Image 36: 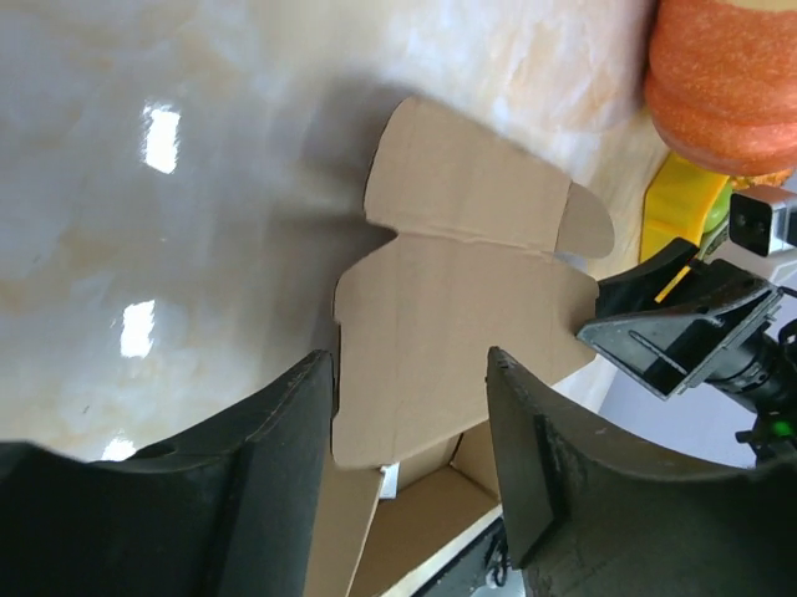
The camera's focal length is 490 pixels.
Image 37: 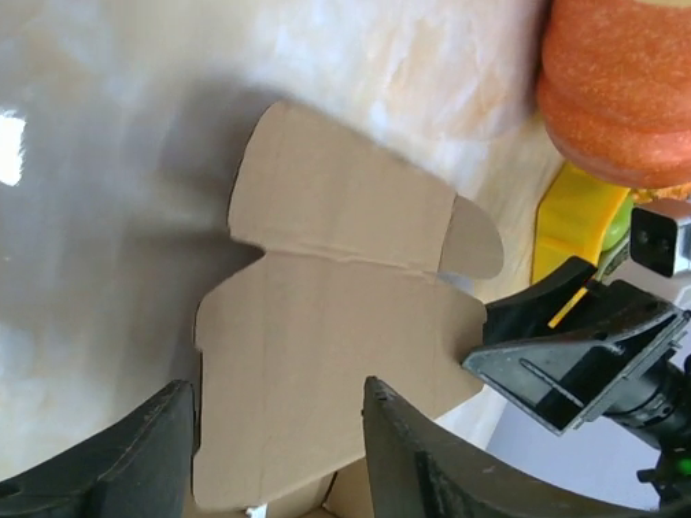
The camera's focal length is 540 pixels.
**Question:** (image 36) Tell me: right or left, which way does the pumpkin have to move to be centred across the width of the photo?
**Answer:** left

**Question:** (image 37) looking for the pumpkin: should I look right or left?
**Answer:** right

